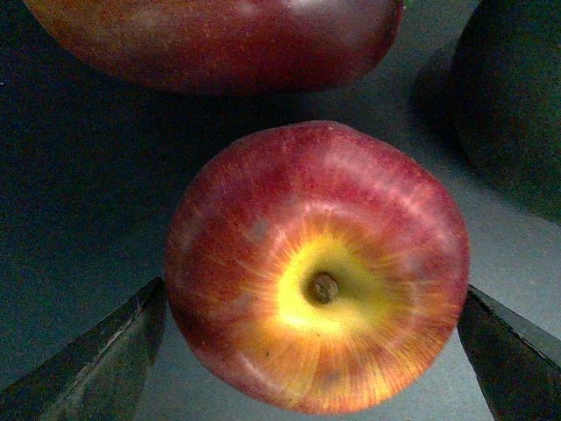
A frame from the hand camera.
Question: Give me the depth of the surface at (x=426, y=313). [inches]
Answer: 2.9 in.

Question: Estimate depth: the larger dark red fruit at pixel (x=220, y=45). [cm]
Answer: 8.4 cm.

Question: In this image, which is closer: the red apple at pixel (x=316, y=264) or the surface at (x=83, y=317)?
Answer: The red apple at pixel (x=316, y=264).

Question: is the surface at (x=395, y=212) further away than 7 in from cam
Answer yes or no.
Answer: No.

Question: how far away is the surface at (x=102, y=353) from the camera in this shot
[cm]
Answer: 6.9 cm.

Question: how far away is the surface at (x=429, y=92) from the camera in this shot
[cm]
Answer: 14.0 cm.

